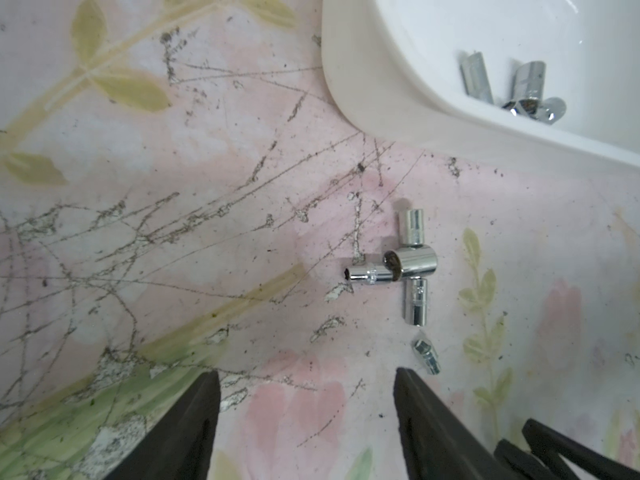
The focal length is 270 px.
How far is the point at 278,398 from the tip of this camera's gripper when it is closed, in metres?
0.052

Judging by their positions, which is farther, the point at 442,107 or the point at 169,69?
the point at 169,69

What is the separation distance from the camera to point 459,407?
0.597 feet

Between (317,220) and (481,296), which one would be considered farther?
(481,296)

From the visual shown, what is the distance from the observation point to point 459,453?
2.47 inches

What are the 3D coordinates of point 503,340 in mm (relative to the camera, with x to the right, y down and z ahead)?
(128, 66, 197)

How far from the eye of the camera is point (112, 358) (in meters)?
0.111

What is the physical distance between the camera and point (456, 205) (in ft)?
0.597

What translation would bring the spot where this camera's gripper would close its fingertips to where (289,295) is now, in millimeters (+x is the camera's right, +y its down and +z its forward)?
(-12, -22, 43)

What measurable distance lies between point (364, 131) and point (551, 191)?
6.70 inches

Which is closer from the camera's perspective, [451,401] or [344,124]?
[344,124]

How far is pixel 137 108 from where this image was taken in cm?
11.4

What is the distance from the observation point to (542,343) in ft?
0.697

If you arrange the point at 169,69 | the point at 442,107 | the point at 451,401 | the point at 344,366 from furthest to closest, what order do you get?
the point at 451,401 → the point at 344,366 → the point at 169,69 → the point at 442,107

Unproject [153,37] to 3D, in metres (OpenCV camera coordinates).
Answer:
(-0.076, -0.086, 0.116)

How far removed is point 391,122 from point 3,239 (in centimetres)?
16.5

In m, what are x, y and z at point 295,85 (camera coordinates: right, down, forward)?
(-0.013, -0.077, 0.141)

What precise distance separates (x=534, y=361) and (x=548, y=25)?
0.237 meters

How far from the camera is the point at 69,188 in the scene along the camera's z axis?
10.5 centimetres

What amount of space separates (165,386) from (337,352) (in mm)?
85

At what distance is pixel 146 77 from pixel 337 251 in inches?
4.68

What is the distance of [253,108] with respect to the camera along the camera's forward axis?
13.3 centimetres

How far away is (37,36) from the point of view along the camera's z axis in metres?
0.100

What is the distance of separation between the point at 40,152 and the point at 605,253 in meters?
0.386

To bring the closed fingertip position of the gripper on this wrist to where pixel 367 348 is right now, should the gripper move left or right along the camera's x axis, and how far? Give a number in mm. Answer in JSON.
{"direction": "right", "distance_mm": 31}

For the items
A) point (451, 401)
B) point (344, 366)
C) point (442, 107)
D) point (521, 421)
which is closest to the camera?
point (442, 107)

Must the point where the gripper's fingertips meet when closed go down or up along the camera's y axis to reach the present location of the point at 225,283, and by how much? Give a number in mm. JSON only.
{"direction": "up", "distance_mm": 29}
